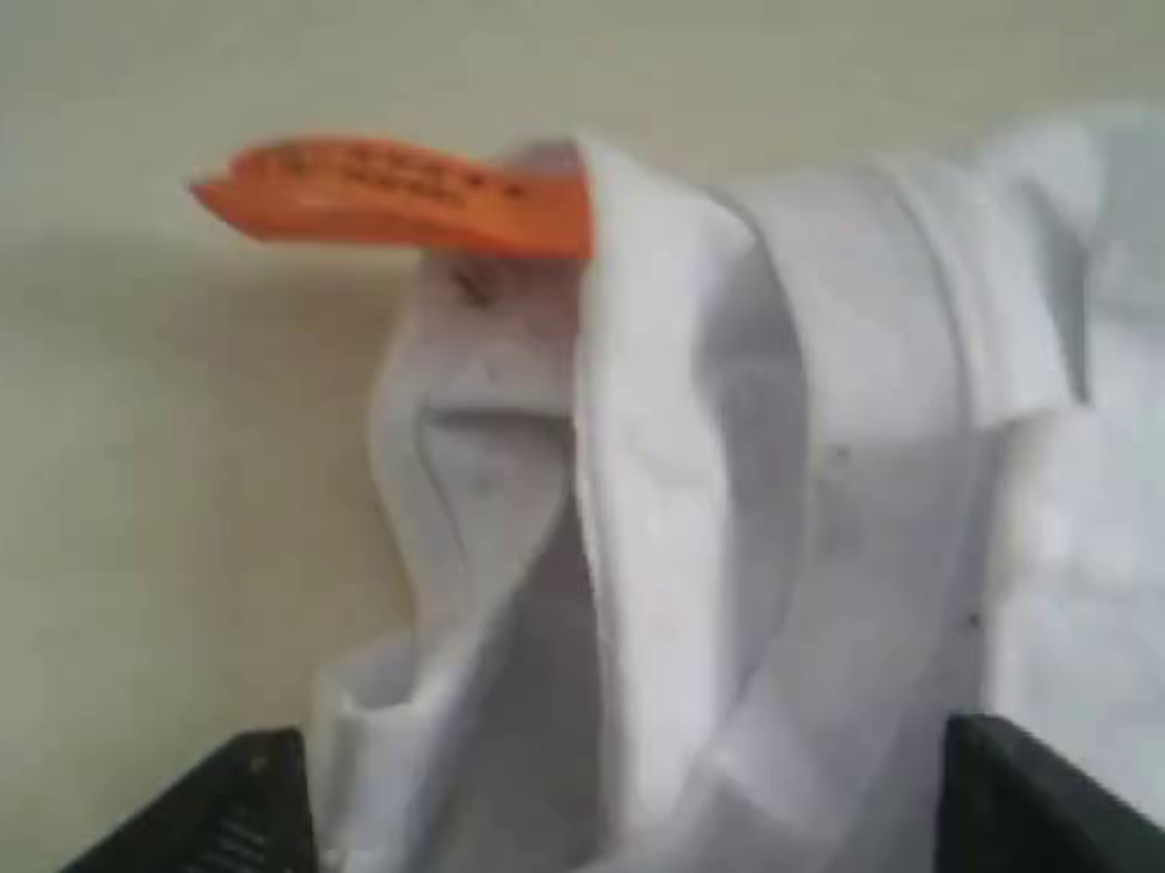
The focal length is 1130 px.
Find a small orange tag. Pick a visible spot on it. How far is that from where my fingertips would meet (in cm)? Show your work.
Where the fingertips would meet: pixel (626, 806), depth ~ 12.0 cm
Small orange tag: pixel (530, 209), depth ~ 13.5 cm
Ahead = object depth - fingertip depth = 13.5 - 12.0 = 1.5 cm
Right of the fingertips ~ -1.1 cm
Down from the fingertips ~ -6.7 cm
Straight-line distance = sqrt(ahead**2 + right**2 + down**2) = sqrt(1.5**2 + (-1.1)**2 + (-6.7)**2) = 7.0 cm
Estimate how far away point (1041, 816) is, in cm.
9.5
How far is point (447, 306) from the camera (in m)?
0.152
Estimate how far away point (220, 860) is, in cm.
9.5
